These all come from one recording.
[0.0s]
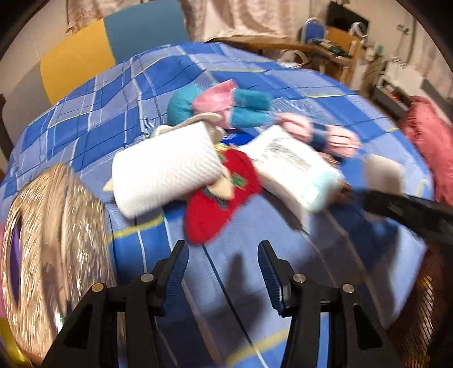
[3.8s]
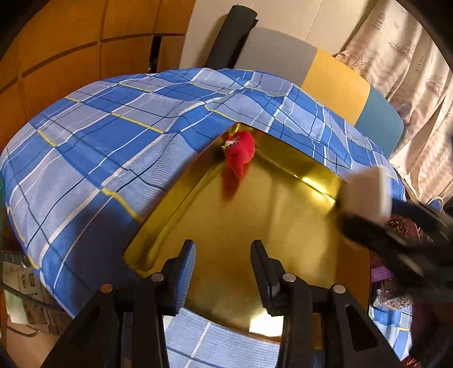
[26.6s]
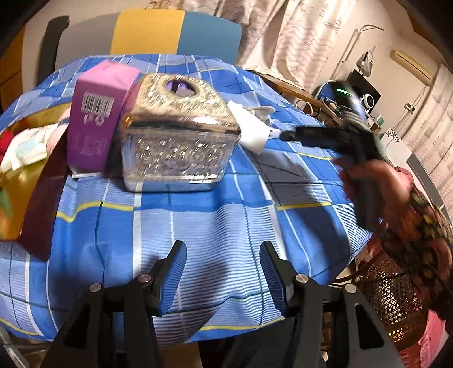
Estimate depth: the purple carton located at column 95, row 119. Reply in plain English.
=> Around 12.8 cm.
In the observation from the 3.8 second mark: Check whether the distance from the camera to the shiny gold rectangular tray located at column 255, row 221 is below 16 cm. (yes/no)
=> no
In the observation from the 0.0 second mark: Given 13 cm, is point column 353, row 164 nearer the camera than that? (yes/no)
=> no
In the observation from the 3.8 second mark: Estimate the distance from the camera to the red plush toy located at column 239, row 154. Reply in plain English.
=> Looks like 23.1 cm.
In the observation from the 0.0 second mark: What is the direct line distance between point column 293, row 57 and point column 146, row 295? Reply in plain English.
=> Around 127.1 cm, point to point.
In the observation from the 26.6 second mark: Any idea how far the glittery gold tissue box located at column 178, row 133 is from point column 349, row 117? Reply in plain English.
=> Around 20.1 cm.
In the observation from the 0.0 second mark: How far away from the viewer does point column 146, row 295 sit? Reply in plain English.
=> Around 6.2 cm.
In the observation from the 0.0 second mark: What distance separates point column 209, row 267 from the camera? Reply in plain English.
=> Looks like 15.1 cm.
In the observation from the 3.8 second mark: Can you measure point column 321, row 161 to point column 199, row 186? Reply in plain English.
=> Just about 32.3 cm.
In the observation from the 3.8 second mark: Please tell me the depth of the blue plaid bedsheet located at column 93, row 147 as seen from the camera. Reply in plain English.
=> Estimated at 23.3 cm.
